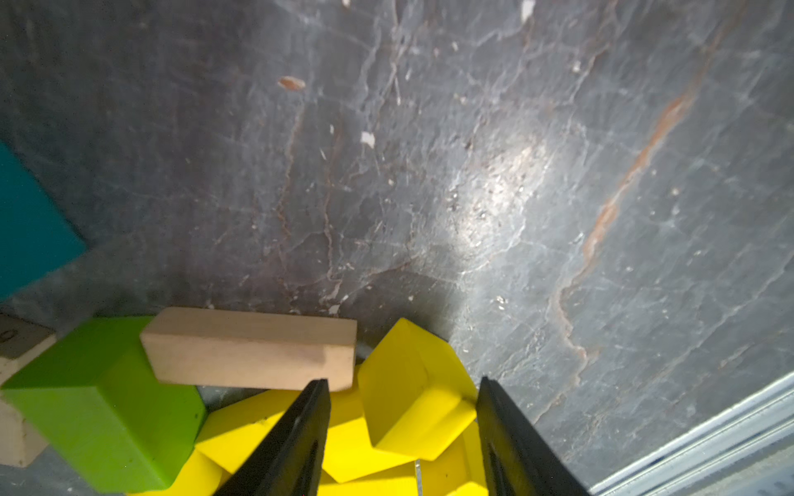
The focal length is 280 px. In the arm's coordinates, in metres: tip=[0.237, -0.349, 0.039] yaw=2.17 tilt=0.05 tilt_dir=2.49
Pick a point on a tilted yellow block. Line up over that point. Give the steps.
Tilted yellow block: at (412, 387)
Going straight down, the gripper lands at: (400, 397)
Offset right in the image ≈ 0.003 m
Offset up in the image ≈ 0.009 m
Image right, in the arm's axes = (cos(yaw), sin(yaw)) = (cos(2.17), sin(2.17)) = (-0.564, 0.826)
Image up, in the arm's axes = (-sin(yaw), cos(yaw)) = (-0.826, -0.564)
Move = offset right * image right + offset up * image up = 0.003 * (-0.564, 0.826) + 0.009 * (-0.826, -0.564) = (-0.009, -0.003) m
Goal = tip + move = (0.237, -0.349) + (-0.009, -0.003) = (0.228, -0.352) m
Distance to move = sqrt((-0.009)^2 + (-0.003)^2) = 0.009 m
Lined up before moving (within 0.02 m)? 0.009 < 0.02, so yes
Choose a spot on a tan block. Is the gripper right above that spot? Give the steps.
Tan block: at (249, 346)
Going straight down, the gripper lands at: (400, 397)
Offset right in the image ≈ -0.052 m
Offset up in the image ≈ 0.014 m
Image right, in the arm's axes = (cos(yaw), sin(yaw)) = (cos(2.17), sin(2.17)) = (-0.564, 0.826)
Image up, in the arm's axes = (-sin(yaw), cos(yaw)) = (-0.826, -0.564)
Move = offset right * image right + offset up * image up = -0.052 * (-0.564, 0.826) + 0.014 * (-0.826, -0.564) = (0.018, -0.051) m
Goal = tip + move = (0.237, -0.349) + (0.018, -0.051) = (0.255, -0.400) m
Distance to move = sqrt(0.018^2 + (-0.051)^2) = 0.054 m
Lined up (within 0.02 m)? 0.054 >= 0.02, so no
